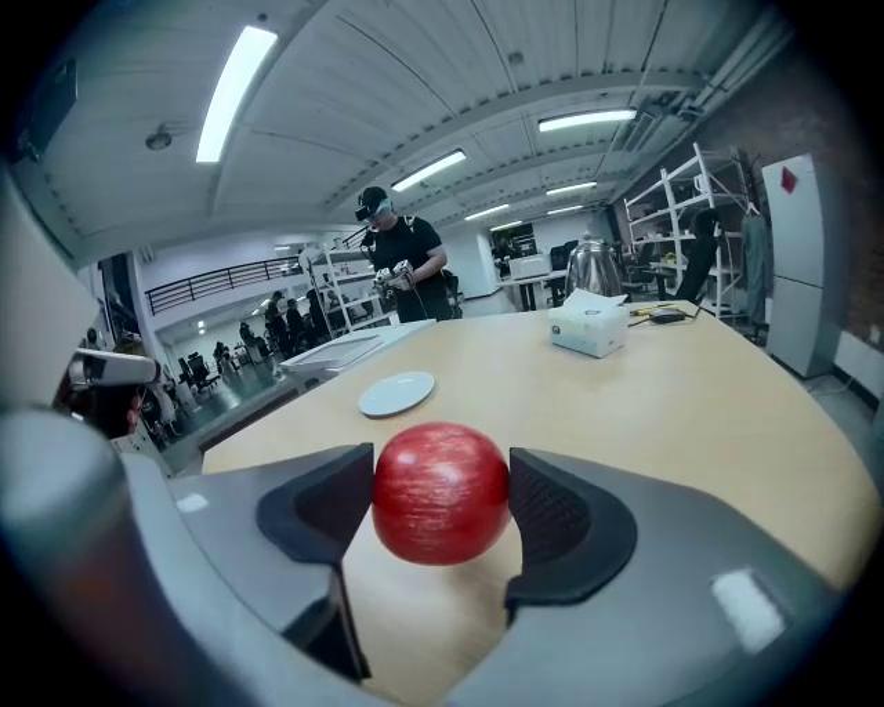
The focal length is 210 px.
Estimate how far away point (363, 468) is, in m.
0.084
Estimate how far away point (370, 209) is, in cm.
99.4
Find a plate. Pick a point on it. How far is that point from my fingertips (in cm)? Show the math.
Where the fingertips would meet: pixel (430, 443), depth ≈ 10.7 cm
Plate: pixel (397, 395), depth ≈ 38.8 cm
Forward = object depth - fingertip depth = 38.8 - 10.7 = 28.1 cm
Right of the fingertips ≈ -8.2 cm
Down from the fingertips ≈ 4.3 cm
Total distance = √(forward² + right² + down²) = √(28.1² + (-8.2)² + 4.3²) = 29.6 cm
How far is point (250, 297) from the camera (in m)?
5.370
